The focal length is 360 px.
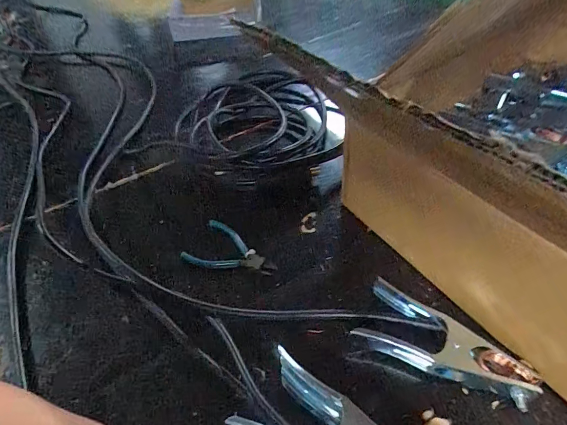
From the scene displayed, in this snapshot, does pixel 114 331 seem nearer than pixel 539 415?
No

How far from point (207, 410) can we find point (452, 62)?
48.9 cm

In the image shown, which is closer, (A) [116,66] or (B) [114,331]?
(B) [114,331]

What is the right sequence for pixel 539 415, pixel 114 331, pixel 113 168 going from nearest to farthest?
pixel 539 415
pixel 114 331
pixel 113 168

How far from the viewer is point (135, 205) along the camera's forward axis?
1.911 feet

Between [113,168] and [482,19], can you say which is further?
[113,168]

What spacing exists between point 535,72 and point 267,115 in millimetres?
398

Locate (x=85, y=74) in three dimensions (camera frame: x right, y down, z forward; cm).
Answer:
(-54.2, -37.9, 97.5)

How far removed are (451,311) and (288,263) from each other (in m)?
0.193

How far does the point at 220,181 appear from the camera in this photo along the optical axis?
1.834ft

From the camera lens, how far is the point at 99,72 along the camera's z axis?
0.950 m

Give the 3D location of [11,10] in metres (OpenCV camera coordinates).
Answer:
(-1.003, -0.745, 1.311)

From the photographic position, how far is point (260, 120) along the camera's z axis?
0.642 metres

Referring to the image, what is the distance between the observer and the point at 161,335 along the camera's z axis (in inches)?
15.43

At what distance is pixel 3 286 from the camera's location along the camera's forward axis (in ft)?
1.537

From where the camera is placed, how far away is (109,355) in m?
0.391

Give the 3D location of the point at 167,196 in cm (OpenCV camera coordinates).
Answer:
(-19.3, -2.6, 59.2)

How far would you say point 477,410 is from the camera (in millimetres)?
325

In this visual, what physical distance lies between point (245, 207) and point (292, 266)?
0.176 meters

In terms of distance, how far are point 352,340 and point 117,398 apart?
0.248m

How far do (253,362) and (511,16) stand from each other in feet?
1.748

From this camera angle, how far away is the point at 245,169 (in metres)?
0.534

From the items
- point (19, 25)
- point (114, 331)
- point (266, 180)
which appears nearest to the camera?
point (114, 331)
